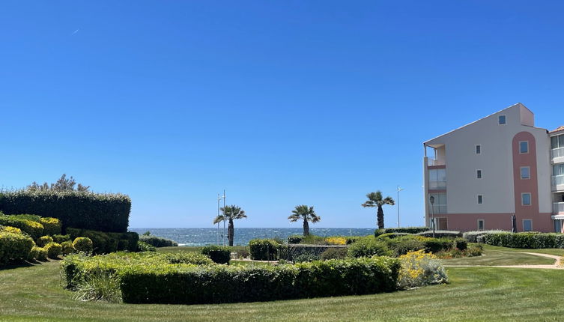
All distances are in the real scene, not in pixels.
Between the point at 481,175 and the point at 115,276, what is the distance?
42.7 m

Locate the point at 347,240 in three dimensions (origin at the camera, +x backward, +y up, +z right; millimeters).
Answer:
(-31375, -5056, 4169)

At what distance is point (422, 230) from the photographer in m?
46.5

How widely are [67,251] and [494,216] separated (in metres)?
39.3

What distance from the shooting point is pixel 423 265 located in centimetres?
1502

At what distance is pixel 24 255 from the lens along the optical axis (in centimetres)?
1834

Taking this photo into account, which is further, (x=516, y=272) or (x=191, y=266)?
(x=516, y=272)

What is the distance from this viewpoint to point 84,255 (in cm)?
1838

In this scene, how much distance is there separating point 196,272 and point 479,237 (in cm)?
3161

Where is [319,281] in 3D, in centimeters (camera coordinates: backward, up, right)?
(-1311, -321, 100)

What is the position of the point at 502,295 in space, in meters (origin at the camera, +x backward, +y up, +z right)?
(-12.18, -3.34, 5.47)

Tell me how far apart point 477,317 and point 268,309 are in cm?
440

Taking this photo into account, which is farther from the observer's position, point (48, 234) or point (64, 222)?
point (64, 222)

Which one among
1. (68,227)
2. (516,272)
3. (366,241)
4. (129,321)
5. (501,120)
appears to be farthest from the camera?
(501,120)

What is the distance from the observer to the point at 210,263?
15273 mm

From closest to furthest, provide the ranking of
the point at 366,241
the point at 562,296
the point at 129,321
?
the point at 129,321, the point at 562,296, the point at 366,241

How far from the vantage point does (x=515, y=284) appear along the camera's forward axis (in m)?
14.1

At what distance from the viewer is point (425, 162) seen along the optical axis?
1973 inches

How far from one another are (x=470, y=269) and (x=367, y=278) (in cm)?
695

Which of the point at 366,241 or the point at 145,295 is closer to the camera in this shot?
the point at 145,295

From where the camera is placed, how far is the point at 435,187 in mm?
49750

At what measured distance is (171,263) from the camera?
1532 cm

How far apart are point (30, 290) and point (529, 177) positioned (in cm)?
4472
